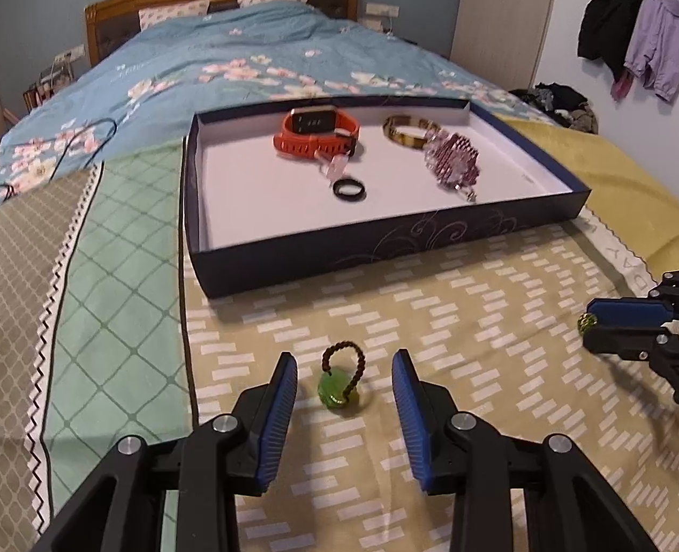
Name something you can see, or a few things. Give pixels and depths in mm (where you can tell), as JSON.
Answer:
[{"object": "black ring", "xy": [349, 189]}, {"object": "yellow patterned cloth", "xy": [448, 338], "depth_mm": 150}, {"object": "shallow dark box tray", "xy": [384, 247], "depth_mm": 172}, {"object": "brown bangle", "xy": [408, 132]}, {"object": "bed", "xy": [244, 65]}, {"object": "orange watch", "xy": [317, 132]}]

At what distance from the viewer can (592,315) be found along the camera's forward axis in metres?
0.15

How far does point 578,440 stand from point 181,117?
22.41 inches

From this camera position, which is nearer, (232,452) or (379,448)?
(232,452)

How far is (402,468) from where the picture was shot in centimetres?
10.9

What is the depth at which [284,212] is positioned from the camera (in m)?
0.20

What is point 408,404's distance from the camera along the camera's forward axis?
3.55 inches

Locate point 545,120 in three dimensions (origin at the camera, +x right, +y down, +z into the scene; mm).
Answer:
(553, -419, 690)

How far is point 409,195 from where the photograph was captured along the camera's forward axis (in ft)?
0.74

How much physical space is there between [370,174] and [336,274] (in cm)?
10.3

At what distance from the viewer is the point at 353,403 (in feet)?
0.42

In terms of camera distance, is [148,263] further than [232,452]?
Yes

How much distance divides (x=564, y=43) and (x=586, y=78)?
0.861 feet

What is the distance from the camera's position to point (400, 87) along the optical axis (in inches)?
28.66

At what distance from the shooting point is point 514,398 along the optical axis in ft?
0.42

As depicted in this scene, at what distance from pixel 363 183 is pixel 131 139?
1.279 ft

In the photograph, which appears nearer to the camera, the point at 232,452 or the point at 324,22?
the point at 232,452

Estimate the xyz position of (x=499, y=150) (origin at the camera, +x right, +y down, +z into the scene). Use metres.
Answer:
(0.168, -0.132, 0.300)
